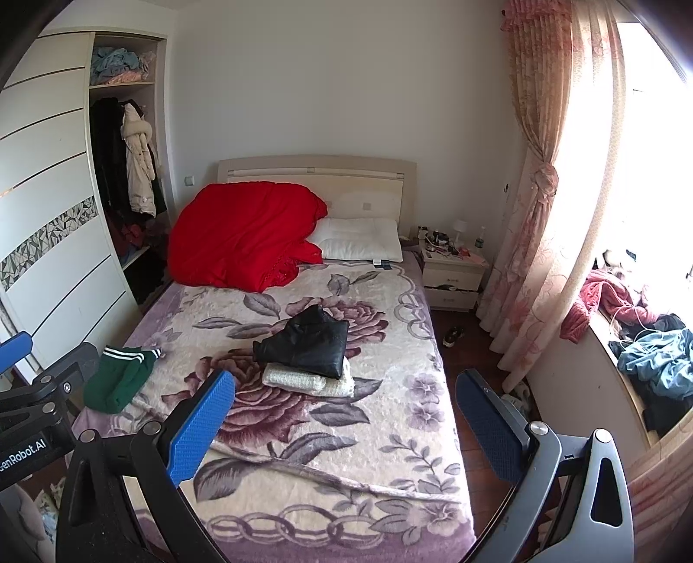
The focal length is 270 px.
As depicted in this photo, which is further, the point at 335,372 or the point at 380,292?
the point at 380,292

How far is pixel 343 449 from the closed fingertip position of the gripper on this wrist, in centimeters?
81.2

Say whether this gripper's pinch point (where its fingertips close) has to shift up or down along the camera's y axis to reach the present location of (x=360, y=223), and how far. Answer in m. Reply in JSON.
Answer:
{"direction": "up", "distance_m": 0.520}

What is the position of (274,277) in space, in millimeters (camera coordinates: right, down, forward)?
(-381, -89, 1386)

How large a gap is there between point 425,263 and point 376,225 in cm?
43.6

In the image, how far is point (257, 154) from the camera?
5.388ft

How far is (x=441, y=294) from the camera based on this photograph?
2.00m

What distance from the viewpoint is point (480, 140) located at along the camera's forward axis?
1.51 m

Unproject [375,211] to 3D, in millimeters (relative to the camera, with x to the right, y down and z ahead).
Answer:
(199, -579, 1798)

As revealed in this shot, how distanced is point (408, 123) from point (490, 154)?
2.152 ft

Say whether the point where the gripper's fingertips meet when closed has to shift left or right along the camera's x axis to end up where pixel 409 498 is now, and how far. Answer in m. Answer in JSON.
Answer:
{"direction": "right", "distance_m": 0.196}

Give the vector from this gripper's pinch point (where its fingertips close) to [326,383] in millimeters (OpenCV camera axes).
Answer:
(-74, 291, 821)

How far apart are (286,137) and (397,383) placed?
1654 millimetres

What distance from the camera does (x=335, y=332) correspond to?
1010mm

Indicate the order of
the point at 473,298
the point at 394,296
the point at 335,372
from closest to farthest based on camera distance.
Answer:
the point at 335,372
the point at 394,296
the point at 473,298

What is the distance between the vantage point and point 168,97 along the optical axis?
1.28 m

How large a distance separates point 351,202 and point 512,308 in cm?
131.9

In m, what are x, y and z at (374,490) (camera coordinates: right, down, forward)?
(0.088, 0.609, 0.670)

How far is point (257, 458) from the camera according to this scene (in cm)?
72.2

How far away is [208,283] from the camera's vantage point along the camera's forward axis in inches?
53.62

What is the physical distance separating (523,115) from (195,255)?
210.8cm

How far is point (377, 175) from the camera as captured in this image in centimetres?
167.8

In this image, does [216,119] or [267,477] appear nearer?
[267,477]

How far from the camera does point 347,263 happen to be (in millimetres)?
1596

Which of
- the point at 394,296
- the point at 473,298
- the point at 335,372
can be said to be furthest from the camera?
the point at 473,298

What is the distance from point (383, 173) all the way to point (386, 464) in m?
1.66

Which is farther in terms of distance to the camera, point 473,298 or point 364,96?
point 473,298
